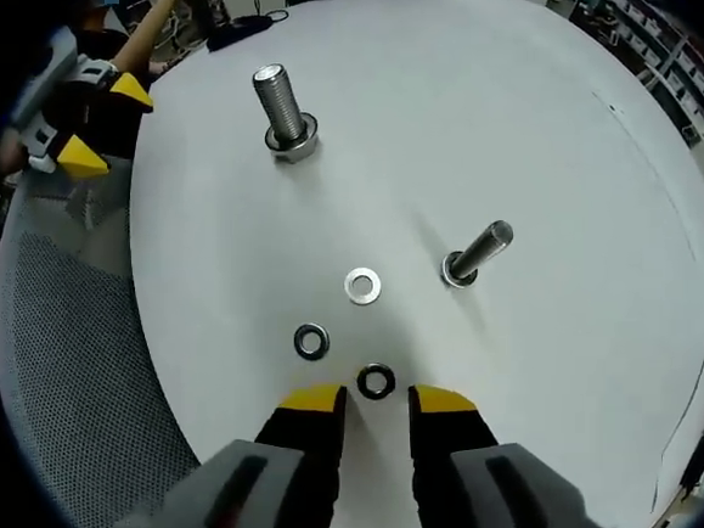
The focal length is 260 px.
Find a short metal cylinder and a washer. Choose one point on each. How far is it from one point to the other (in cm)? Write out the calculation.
Short metal cylinder: at (270, 79), depth ≈ 9.5 cm
Washer: at (362, 271), depth ≈ 13.7 cm
Difference in the image plane ≈ 10.8 cm
Depth difference = 13.7 - 9.5 = 4.2 cm
Straight-line distance = √(difference in the image plane² + depth difference²) = √(10.8² + 4.2²) = 11.6 cm
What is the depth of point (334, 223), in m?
0.14
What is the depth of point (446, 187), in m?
0.15
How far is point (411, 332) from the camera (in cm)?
12.9
